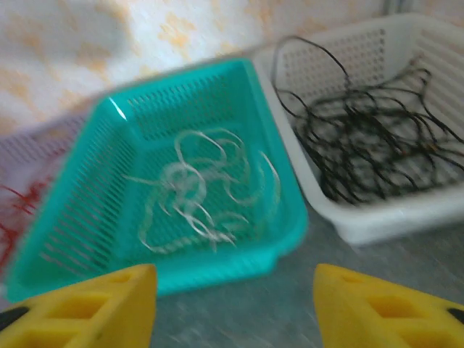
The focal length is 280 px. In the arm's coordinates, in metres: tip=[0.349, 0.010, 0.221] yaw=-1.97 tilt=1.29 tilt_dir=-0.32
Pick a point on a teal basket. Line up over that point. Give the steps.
Teal basket: pixel (218, 264)
Going straight down, the gripper lands: below the image
Error right in the image ≈ -0.037 m
Error up in the image ≈ 0.060 m
Image right, in the arm's axes = (cos(yaw), sin(yaw)) = (cos(-1.97), sin(-1.97)) = (-0.389, -0.921)
Image up, in the arm's axes = (-sin(yaw), cos(yaw)) = (0.921, -0.389)
Move = error right × image right + error up × image up = -0.037 × (-0.389, -0.921) + 0.060 × (0.921, -0.389) = (0.070, 0.011) m
Goal = tip + move = (0.349, 0.010) + (0.070, 0.011) = (0.419, 0.021) m
Length of the move = √(0.070² + 0.011²) = 0.071 m
Already lined up (within 0.02 m)? 0.071 ≥ 0.02, so no
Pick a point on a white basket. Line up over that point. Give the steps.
White basket: pixel (384, 218)
Going straight down, the gripper lands: below the image
Error right in the image ≈ 0.086 m
Error up in the image ≈ 0.083 m
Image right, in the arm's axes = (cos(yaw), sin(yaw)) = (cos(-1.97), sin(-1.97)) = (-0.389, -0.921)
Image up, in the arm's axes = (-sin(yaw), cos(yaw)) = (0.921, -0.389)
Move = error right × image right + error up × image up = 0.086 × (-0.389, -0.921) + 0.083 × (0.921, -0.389) = (0.043, -0.111) m
Goal = tip + move = (0.349, 0.010) + (0.043, -0.111) = (0.392, -0.101) m
Length of the move = √(0.043² + (-0.111)²) = 0.119 m
Already lined up (within 0.02 m)? 0.119 ≥ 0.02, so no
